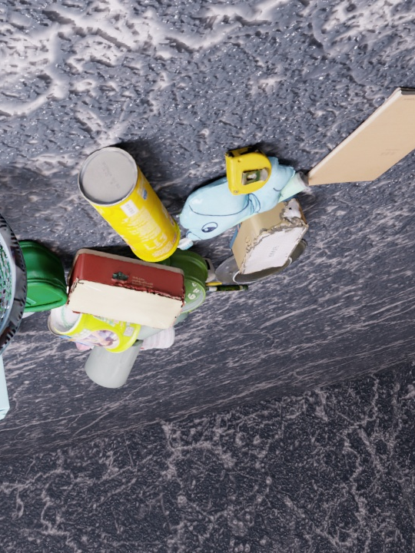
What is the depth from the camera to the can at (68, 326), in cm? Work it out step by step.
Opposite edges: (49, 314), (78, 327)
Actual size across the view ≈ 5.7 cm
Size in pixels = √((78 − 49)² + (327 − 314)²) = 32 px
Focal length ≈ 710 px
Depth = focal length × actual size ÷ size in pixels = 710 × 5.7 ÷ 32 = 126.5 cm
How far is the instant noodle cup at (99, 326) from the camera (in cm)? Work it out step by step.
Opposite edges: (48, 316), (137, 340)
Actual size across the view ≈ 15.2 cm
Size in pixels = √((137 − 48)² + (340 − 316)²) = 92 px
Depth = focal length × actual size ÷ size in pixels = 710 × 15.2 ÷ 92 = 117.3 cm
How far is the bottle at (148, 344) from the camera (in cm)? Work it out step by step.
Opposite edges: (77, 349), (174, 334)
Actual size across the view ≈ 19.7 cm
Size in pixels = √((174 − 77)² + (349 − 334)²) = 98 px
Depth = focal length × actual size ÷ size in pixels = 710 × 19.7 ÷ 98 = 142.7 cm
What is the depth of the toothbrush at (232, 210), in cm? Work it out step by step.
Opposite edges: (177, 245), (304, 182)
Actual size across the view ≈ 20.7 cm
Size in pixels = √((304 − 177)² + (245 − 182)²) = 142 px
Depth = focal length × actual size ÷ size in pixels = 710 × 20.7 ÷ 142 = 103.5 cm
